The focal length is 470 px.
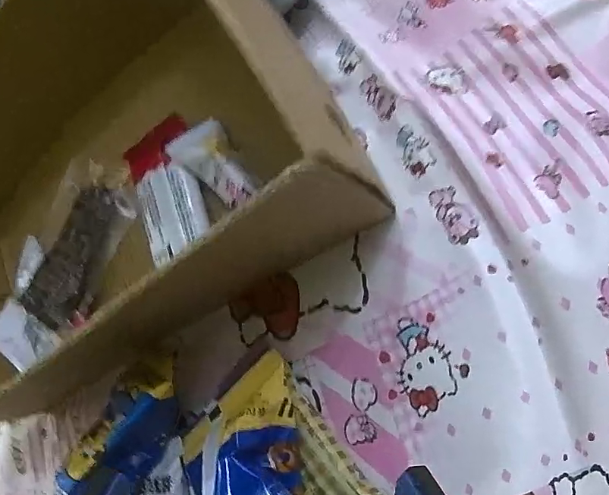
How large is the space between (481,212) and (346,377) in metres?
0.087

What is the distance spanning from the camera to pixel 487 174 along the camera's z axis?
0.177 metres

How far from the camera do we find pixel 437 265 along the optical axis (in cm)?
18.2

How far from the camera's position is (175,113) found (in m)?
0.241

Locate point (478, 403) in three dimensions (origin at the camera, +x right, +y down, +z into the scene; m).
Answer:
(0.064, 0.053, 0.154)

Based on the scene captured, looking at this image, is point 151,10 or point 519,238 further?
point 151,10

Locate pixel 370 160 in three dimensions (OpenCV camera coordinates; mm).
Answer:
(30, -40, 207)

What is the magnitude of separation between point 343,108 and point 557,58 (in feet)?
0.349

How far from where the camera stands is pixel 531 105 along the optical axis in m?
0.175

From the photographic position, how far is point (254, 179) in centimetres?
22.0

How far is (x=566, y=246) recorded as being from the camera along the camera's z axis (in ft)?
0.499

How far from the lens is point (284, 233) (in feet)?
0.505

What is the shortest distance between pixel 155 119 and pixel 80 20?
0.077 m

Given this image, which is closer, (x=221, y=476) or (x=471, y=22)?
(x=221, y=476)

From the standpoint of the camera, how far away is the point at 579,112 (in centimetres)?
16.1

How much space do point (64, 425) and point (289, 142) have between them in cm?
22.9

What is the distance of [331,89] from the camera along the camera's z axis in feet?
0.771

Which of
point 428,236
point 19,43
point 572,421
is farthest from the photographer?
point 19,43

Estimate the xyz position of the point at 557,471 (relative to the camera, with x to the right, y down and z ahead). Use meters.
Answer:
(0.090, 0.071, 0.130)

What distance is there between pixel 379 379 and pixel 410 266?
0.047 m

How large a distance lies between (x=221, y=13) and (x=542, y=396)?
160mm

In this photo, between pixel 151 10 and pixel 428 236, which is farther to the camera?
pixel 151 10

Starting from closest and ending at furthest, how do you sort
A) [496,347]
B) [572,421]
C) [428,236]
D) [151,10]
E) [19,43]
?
[572,421] < [496,347] < [428,236] < [19,43] < [151,10]
